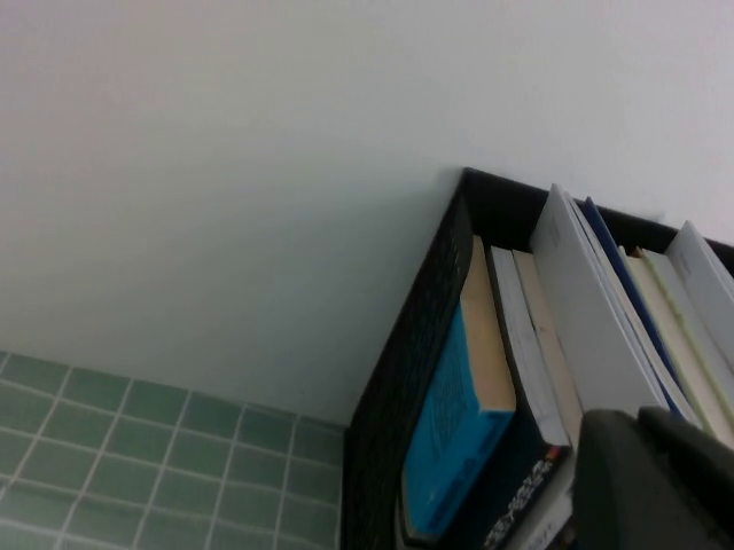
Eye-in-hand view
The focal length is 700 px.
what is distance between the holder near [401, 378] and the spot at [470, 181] Approx. 15.9 centimeters
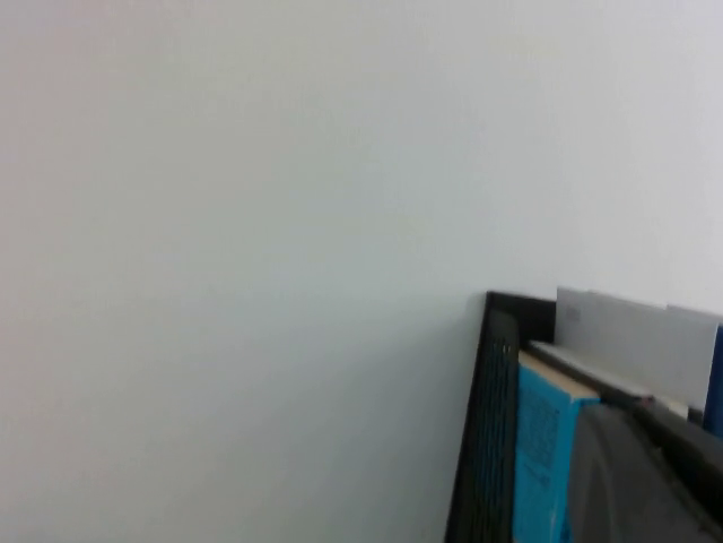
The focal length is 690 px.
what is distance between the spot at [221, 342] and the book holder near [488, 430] Approx. 24.3 centimeters
